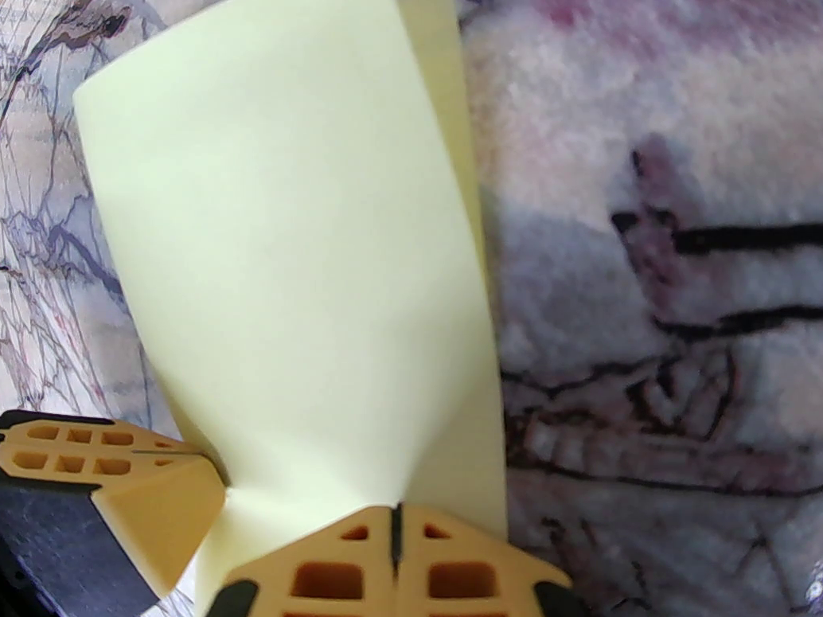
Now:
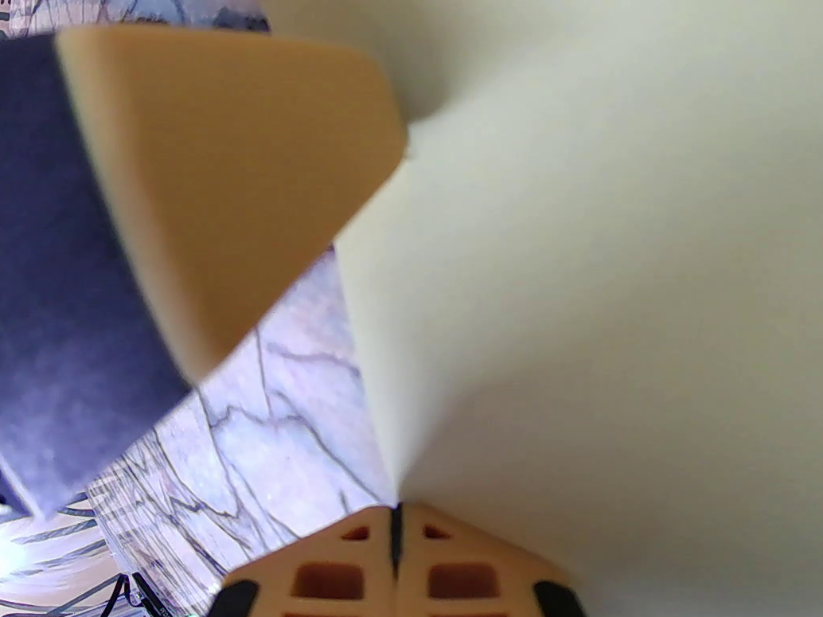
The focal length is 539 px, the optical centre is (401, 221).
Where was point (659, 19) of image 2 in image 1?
[310, 392]
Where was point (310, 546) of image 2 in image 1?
on the gripper
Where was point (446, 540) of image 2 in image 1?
on the gripper
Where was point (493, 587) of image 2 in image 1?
on the gripper
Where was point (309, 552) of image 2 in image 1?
on the gripper
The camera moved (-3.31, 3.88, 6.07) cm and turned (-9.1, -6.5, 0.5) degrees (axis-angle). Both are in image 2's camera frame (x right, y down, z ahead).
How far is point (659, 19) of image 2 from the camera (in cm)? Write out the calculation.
Match in image 1: (310, 392)
Lens distortion: too large to triangulate
Depth ≈ 4.8 cm
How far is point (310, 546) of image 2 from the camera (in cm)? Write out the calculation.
Match in image 1: it moves with the camera, so can't triangulate
Depth ≈ 6.8 cm
